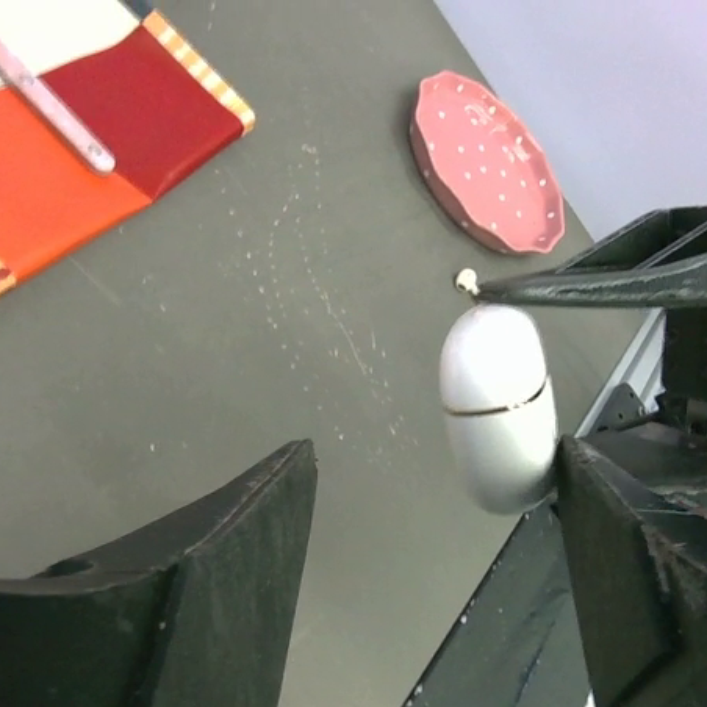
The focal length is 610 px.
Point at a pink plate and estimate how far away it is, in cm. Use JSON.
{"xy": [485, 168], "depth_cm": 59.2}
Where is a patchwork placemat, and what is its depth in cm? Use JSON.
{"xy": [8, 196], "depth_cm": 29.0}
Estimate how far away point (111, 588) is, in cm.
6.3
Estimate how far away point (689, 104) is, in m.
0.653
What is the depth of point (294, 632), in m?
0.309
